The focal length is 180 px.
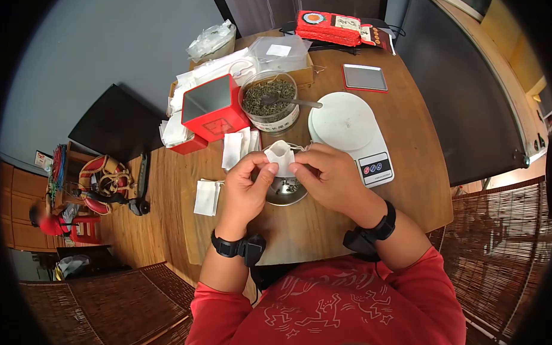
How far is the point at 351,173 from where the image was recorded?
0.822ft

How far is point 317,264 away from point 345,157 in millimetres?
320

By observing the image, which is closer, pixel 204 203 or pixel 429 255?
pixel 429 255

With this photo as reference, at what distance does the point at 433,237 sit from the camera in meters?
0.70

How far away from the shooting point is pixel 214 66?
1.346 feet

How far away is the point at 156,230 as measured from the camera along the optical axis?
1.22 meters

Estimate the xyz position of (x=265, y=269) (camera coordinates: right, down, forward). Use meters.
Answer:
(-0.033, 0.294, 0.505)

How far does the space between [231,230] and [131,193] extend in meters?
1.70

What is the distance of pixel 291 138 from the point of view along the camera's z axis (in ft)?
1.34

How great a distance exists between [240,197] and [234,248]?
4.02 inches

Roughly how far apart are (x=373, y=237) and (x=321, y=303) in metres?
0.16

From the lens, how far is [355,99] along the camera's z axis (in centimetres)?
35.3

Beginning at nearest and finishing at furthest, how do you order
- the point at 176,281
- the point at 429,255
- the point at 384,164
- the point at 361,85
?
1. the point at 429,255
2. the point at 384,164
3. the point at 361,85
4. the point at 176,281

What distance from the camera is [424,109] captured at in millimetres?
351

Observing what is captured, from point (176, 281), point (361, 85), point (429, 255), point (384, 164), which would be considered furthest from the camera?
point (176, 281)

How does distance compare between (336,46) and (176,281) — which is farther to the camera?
(176,281)

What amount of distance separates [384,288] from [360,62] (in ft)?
1.80

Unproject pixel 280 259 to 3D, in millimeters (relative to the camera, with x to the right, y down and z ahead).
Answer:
(9, 186, 363)

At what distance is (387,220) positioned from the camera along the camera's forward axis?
0.810 feet

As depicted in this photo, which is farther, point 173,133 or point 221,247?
point 173,133

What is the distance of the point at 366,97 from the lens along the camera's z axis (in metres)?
0.39

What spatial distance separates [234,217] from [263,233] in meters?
0.12

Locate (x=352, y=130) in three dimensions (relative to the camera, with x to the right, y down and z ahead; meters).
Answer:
(0.158, -0.088, 0.349)
